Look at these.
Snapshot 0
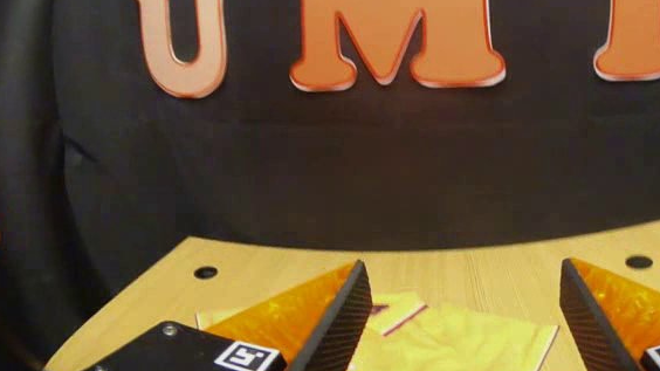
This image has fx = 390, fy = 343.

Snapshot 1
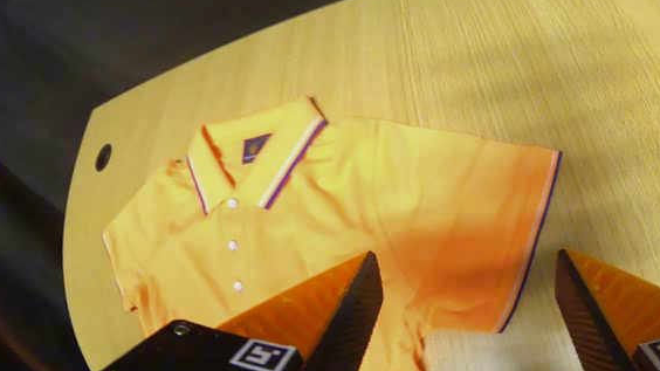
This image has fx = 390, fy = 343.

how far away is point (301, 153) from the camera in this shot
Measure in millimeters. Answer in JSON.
{"result_mm": 338}
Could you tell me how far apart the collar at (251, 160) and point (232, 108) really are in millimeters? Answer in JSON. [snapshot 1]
{"result_mm": 98}
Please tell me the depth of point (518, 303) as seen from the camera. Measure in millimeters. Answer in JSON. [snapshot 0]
{"result_mm": 521}
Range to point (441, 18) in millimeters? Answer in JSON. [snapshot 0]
{"result_mm": 499}
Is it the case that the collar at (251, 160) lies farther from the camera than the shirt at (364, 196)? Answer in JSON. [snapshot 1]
{"result": true}
